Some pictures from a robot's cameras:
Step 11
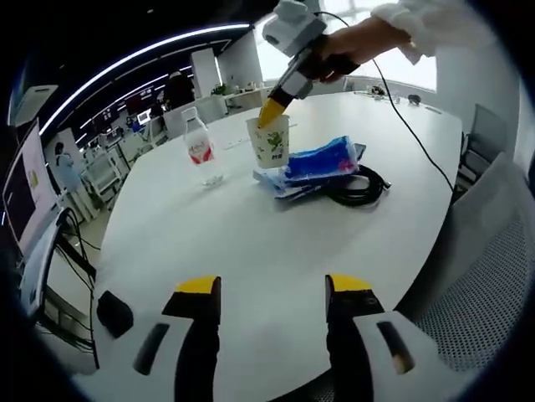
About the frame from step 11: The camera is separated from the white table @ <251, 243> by 23.9 centimetres.
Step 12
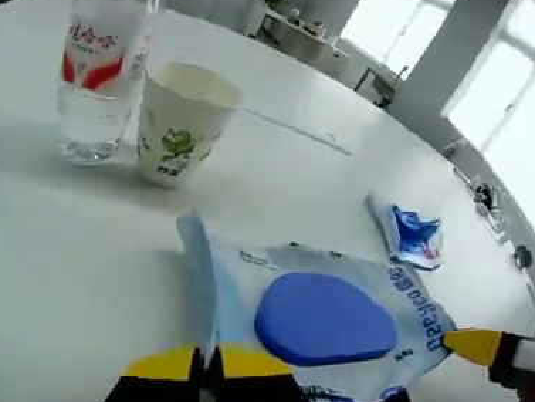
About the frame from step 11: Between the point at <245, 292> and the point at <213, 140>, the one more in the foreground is the point at <245, 292>.
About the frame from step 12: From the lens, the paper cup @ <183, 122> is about 18.2 centimetres away.
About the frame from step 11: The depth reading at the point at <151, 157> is 73.2 centimetres.
